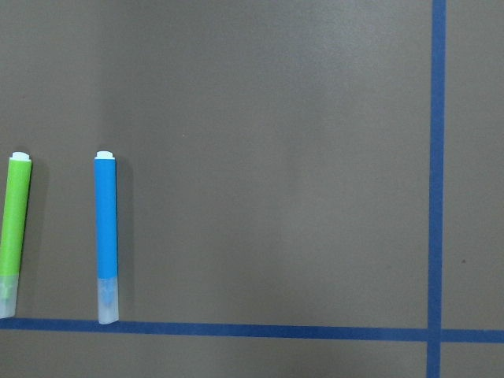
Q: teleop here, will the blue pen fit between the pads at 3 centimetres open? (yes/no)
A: yes
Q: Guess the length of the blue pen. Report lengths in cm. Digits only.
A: 13.4
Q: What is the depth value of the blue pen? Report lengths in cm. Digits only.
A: 27.9
